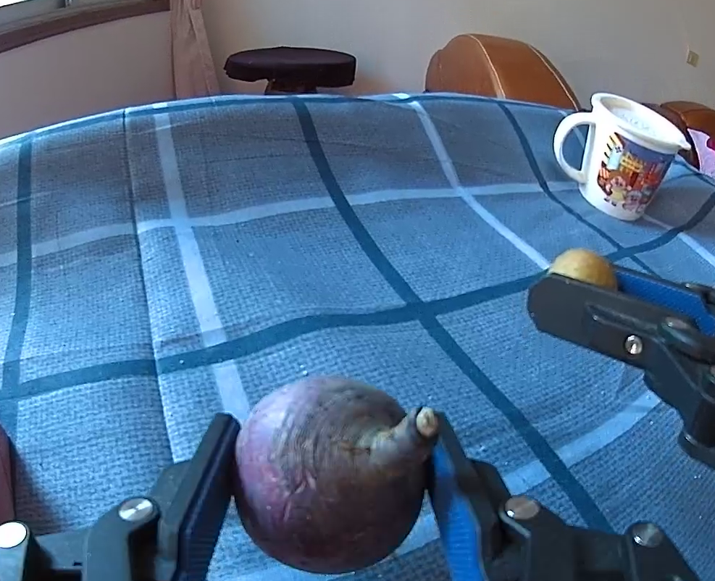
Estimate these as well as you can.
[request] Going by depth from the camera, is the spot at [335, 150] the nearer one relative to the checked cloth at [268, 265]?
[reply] No.
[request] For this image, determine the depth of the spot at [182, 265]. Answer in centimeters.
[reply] 22.5 centimeters.
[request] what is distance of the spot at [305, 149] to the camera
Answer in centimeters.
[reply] 30.7 centimeters.
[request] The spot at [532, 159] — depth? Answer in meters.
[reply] 0.386 meters.
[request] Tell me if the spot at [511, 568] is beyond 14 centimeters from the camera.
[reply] No.
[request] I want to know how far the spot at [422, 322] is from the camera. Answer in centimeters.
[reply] 22.3 centimeters.
